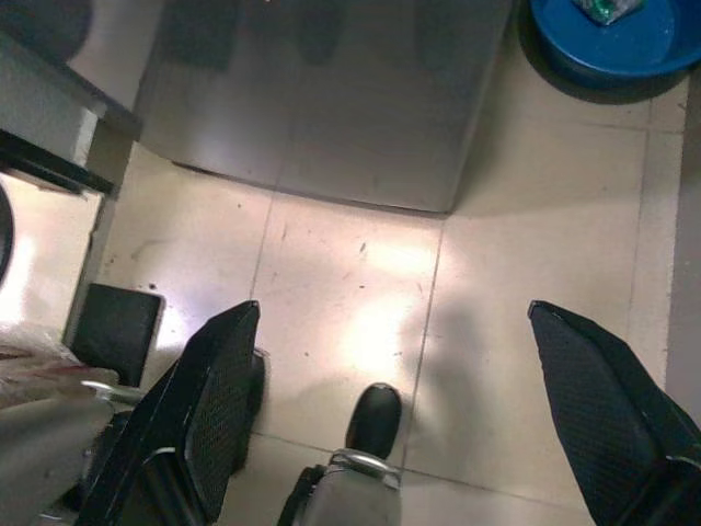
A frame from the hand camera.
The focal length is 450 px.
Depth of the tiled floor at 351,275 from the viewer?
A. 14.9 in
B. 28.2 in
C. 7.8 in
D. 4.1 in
B. 28.2 in
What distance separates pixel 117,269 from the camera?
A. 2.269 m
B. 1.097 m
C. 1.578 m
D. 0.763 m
D. 0.763 m
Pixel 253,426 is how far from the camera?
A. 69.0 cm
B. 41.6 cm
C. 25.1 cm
A. 69.0 cm
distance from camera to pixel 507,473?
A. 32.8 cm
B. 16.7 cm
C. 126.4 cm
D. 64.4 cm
D. 64.4 cm
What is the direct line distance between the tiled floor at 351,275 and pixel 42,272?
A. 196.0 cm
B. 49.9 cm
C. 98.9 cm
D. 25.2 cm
B. 49.9 cm
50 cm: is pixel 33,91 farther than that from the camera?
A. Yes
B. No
A. Yes
